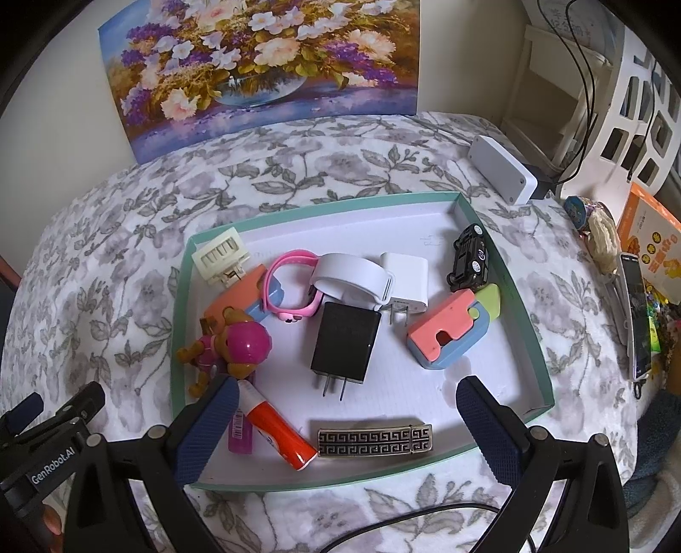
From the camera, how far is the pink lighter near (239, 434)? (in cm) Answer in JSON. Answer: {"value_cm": 16.3}
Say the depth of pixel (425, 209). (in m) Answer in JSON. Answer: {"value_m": 0.261}
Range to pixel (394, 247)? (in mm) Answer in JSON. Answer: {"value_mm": 246}
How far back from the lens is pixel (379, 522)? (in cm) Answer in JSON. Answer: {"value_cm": 14.0}
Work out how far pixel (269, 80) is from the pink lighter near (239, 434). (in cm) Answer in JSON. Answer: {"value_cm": 49.9}
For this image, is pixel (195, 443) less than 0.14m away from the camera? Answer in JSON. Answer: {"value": true}
